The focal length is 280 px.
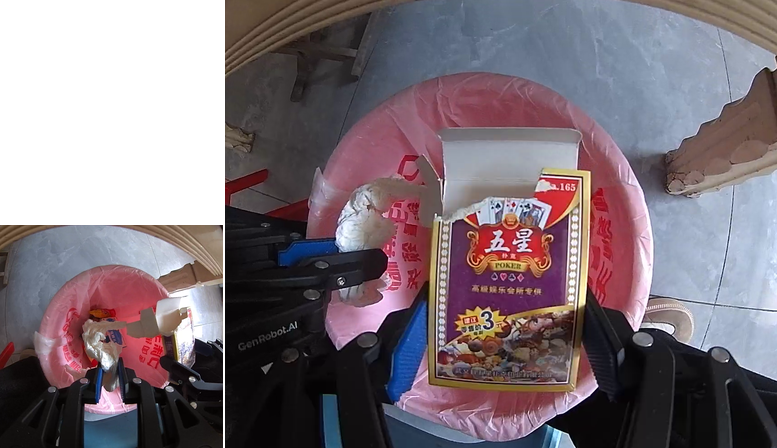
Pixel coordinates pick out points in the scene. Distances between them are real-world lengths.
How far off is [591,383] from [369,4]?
9.92 inches

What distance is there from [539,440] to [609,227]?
27.7cm

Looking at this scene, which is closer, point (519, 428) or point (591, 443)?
point (519, 428)

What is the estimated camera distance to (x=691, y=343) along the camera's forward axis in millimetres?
367

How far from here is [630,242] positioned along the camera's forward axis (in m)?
0.154

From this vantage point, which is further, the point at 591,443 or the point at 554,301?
the point at 591,443

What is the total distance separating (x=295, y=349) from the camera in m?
0.064

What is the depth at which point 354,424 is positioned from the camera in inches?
1.68

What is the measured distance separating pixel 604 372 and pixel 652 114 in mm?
462

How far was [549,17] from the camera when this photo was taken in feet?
1.454

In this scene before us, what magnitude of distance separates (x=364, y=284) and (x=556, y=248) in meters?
0.116

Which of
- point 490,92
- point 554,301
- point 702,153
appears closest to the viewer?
point 554,301

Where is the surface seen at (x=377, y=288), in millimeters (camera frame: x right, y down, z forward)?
(-76, 40, 156)

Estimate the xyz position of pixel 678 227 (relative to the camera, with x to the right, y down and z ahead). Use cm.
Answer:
(28.7, 0.7, 38.5)

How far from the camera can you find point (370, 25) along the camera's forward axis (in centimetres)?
49.9

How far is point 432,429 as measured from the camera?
0.244 metres

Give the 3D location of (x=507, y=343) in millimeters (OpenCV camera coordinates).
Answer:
(2, 44, 96)

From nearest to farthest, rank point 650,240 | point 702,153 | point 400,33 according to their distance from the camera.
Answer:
point 650,240 → point 702,153 → point 400,33

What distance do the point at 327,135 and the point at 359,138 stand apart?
467mm

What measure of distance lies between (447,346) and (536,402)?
0.345 ft

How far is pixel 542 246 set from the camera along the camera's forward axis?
0.321ft

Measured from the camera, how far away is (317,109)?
0.545 m

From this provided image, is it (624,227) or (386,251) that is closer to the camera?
(624,227)
